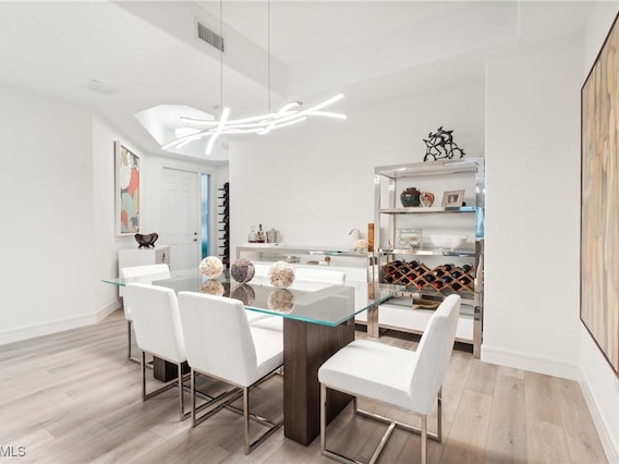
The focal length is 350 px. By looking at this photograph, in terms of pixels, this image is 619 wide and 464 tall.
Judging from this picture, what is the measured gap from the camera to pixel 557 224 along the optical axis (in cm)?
278

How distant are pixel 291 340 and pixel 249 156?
13.0ft

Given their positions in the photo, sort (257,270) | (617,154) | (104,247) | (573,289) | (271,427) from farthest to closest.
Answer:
1. (104,247)
2. (257,270)
3. (573,289)
4. (271,427)
5. (617,154)

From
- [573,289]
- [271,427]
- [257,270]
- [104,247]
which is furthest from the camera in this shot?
[104,247]

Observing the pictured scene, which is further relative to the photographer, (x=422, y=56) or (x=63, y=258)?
(x=63, y=258)

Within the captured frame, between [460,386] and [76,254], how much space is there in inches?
166

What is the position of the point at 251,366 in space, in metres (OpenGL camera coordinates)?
(-0.30, -0.69, -1.78)

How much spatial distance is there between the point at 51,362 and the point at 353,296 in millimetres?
2753

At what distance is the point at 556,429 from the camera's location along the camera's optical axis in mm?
2057

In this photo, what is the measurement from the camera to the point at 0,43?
260 cm

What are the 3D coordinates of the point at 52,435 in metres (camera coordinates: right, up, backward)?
(-1.47, -1.16, -1.94)

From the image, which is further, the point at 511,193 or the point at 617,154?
the point at 511,193

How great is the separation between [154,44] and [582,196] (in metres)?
3.38

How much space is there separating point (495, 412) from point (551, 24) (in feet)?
8.94

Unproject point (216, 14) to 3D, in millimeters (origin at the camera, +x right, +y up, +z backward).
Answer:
(-822, 1908, -3026)

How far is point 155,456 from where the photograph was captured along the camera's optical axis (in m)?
1.76

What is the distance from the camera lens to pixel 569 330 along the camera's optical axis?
2758 millimetres

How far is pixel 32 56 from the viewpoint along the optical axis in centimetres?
280

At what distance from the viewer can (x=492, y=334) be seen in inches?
120

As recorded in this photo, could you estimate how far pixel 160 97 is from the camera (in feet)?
12.3

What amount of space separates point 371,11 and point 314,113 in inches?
49.5

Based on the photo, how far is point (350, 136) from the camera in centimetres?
442
